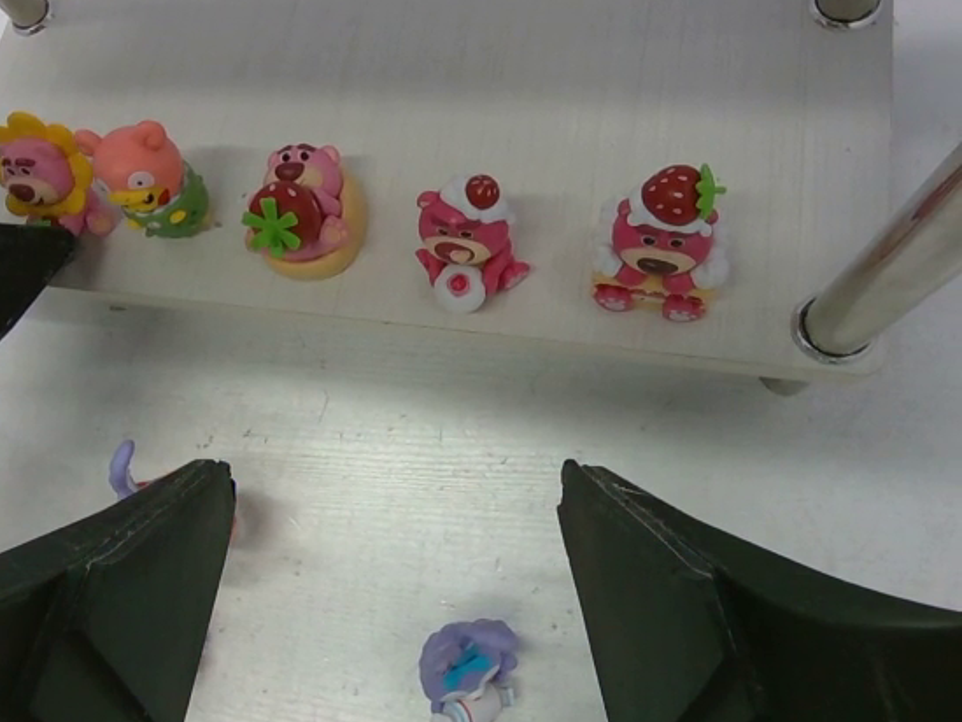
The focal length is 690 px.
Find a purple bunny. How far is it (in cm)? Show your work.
Position in the image: (461, 656)
Endpoints: (421, 679), (513, 636)
Size in pixels = √((513 − 421)² + (679 − 636)²) = 102 px
True size ≈ 4.3 cm
Distance = focal length × true size / size in pixels = 690 × 4.3 / 102 = 29.1 cm
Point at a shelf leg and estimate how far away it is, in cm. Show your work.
Position in the image: (913, 258)
Endpoints: (875, 240), (929, 293)
Size in pixels = √((929 − 875)² + (293 − 240)²) = 76 px
True size ≈ 2.2 cm
Distance = focal length × true size / size in pixels = 690 × 2.2 / 76 = 20.0 cm
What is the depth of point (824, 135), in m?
0.295
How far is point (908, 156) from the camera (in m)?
0.345
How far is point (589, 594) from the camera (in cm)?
12.6
